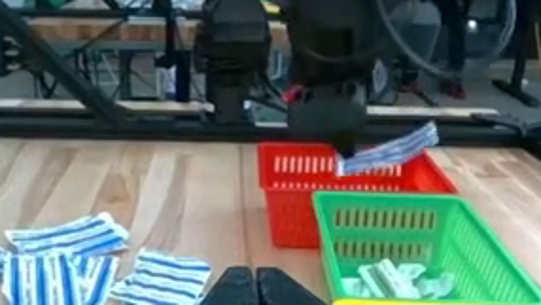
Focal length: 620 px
Depth of point [496, 124] from the viewer? Round it. Answer: 83cm.
I need to know which of point [139, 175] and point [76, 127] is farther from the camera. Answer: Point [76, 127].
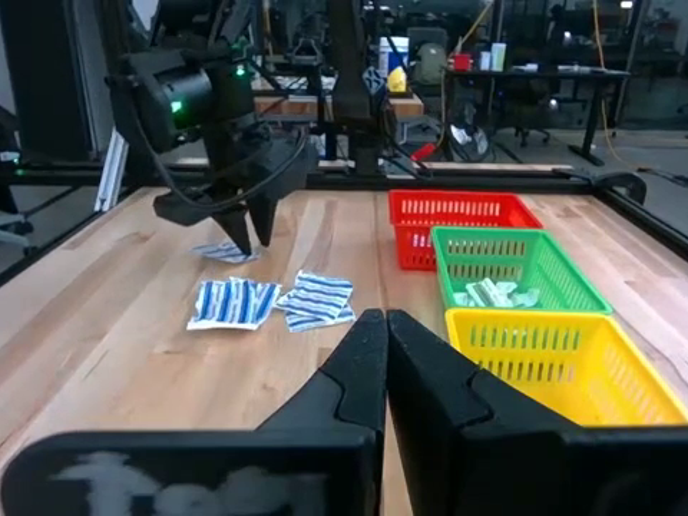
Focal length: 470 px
Depth of point [2, 417] from the viewer? Round it. Answer: 30cm.
I need to know which of point [598, 231] and point [631, 422] is farther from the camera. Answer: Point [598, 231].
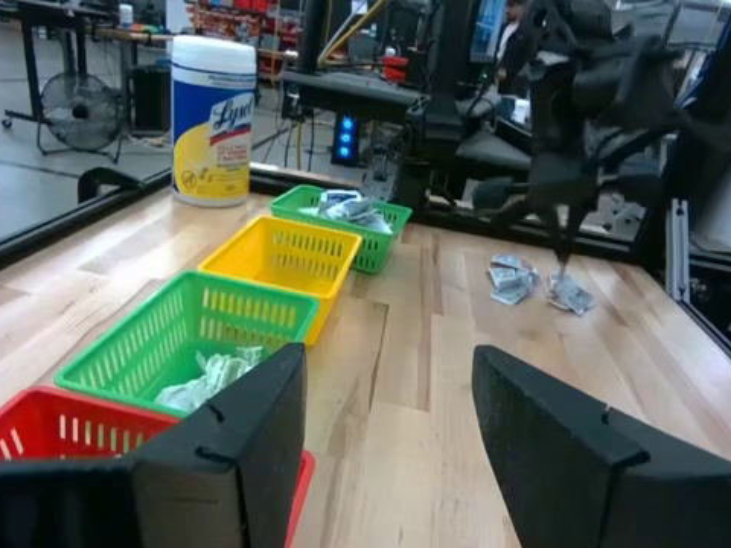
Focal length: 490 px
Depth of point [19, 218] from the viewer? Round it. Answer: 213cm.
I need to know which of point [72, 29] and point [644, 104] is farther from the camera. Answer: Point [72, 29].
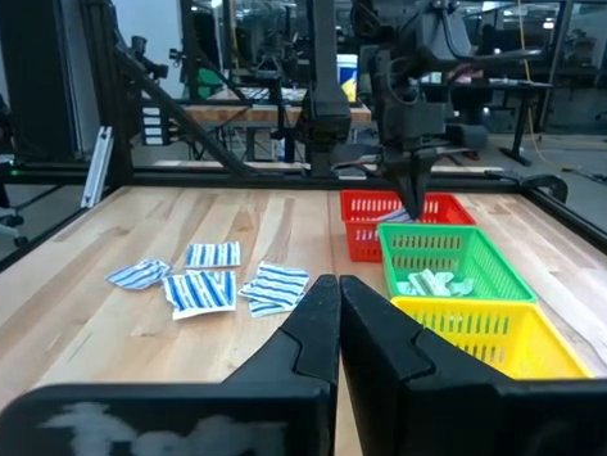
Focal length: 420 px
Depth of point [492, 89] from the viewer? Round it. Answer: 409cm.
I need to know which of point [530, 356] and point [73, 86] is farther from the camera. Answer: Point [73, 86].
